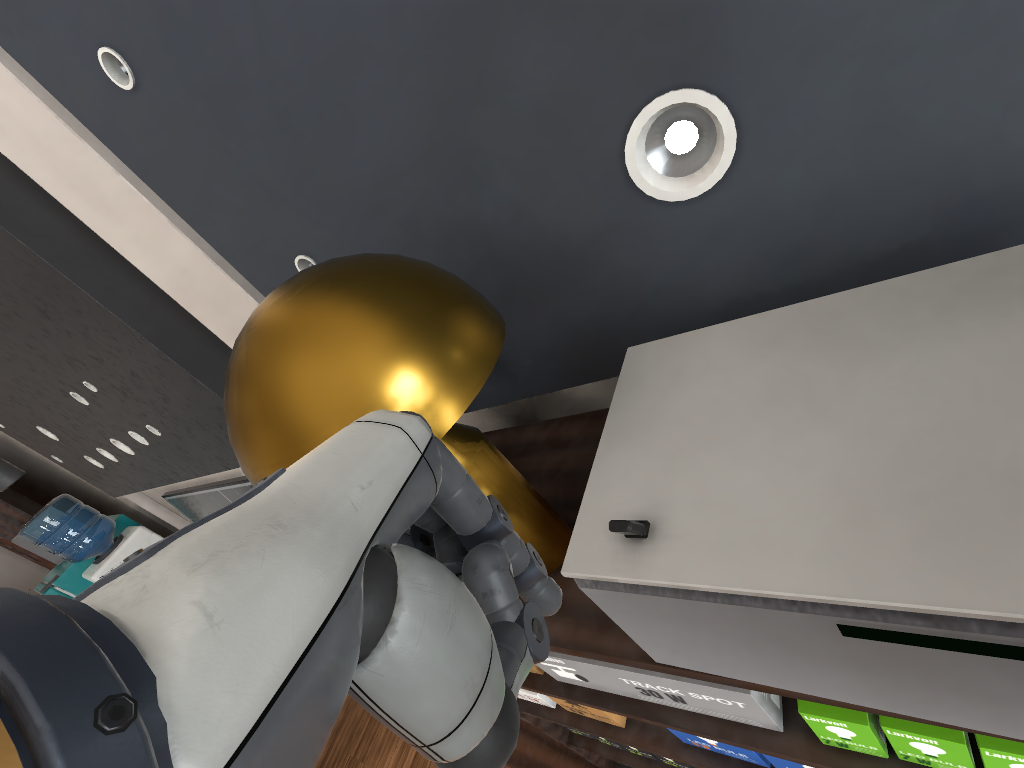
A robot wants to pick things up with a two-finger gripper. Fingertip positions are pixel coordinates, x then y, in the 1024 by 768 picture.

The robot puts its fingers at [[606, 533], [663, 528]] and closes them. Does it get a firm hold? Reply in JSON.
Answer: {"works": true}

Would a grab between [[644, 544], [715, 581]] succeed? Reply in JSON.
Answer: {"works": false, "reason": "finger_hits_object"}

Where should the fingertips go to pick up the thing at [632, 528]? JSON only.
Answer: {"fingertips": [[606, 523], [667, 549]]}

